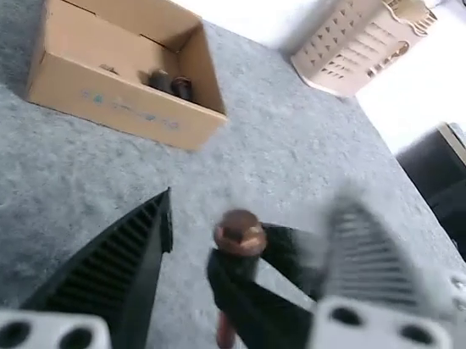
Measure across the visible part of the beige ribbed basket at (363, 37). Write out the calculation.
Actual span ≈ 13.3 cm
Opposite edges: (331, 14), (388, 64)
Apparent span = √((388 − 331)² + (64 − 14)²) = 76 px
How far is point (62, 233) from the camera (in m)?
0.23
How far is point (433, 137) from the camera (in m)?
1.10
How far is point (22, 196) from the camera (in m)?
0.23
